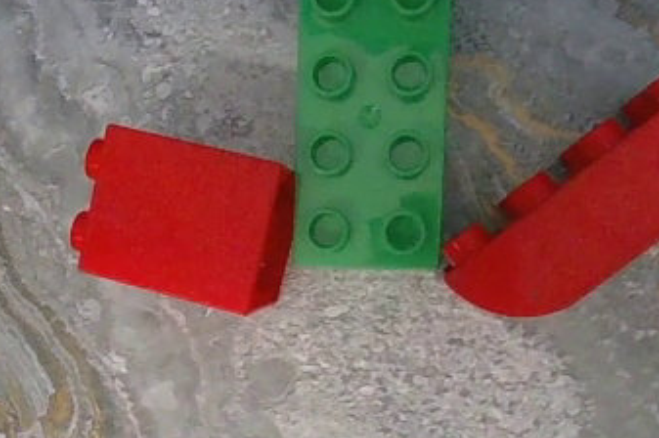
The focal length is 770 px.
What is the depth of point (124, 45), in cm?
18.7
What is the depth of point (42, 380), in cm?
20.0
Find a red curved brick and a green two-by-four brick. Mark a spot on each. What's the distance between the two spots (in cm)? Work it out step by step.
Red curved brick: pixel (605, 196), depth ≈ 14.1 cm
Green two-by-four brick: pixel (374, 112), depth ≈ 15.8 cm
Gap across the image ≈ 4.6 cm
Depth gap = 15.8 − 14.1 = 1.7 cm
Straight-line distance = √(gap across the image² + depth gap²) = √(4.6² + 1.7²) = 4.9 cm
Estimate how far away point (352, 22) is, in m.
0.158
